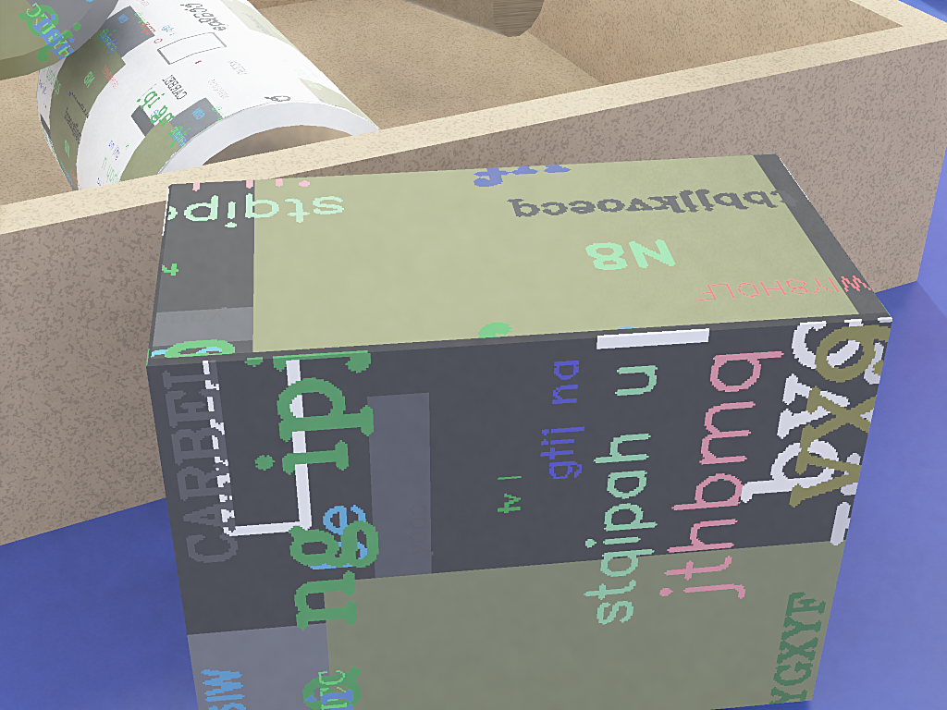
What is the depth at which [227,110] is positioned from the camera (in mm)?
313

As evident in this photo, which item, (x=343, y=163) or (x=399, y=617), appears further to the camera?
(x=343, y=163)

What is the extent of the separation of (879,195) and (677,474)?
175 mm

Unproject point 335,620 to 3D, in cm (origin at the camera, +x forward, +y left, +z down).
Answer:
(23.9, 2.4, 4.6)

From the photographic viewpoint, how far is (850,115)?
0.354 meters

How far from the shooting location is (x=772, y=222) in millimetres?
242

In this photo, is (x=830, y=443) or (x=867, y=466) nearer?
(x=830, y=443)

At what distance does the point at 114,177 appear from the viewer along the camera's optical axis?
12.90 inches

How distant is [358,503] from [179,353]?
40mm

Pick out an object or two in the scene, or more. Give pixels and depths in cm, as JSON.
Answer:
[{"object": "box", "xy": [510, 434], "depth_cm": 22.1}]

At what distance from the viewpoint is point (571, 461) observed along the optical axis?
22.6cm

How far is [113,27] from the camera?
0.364 meters

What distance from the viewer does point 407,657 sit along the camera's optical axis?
24.6 cm

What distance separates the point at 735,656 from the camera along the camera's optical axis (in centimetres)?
25.7

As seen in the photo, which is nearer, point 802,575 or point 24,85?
point 802,575

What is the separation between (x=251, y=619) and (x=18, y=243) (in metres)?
0.090

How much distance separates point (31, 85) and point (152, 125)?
0.208 metres

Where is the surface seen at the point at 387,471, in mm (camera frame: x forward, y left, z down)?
(222, 14, 19)
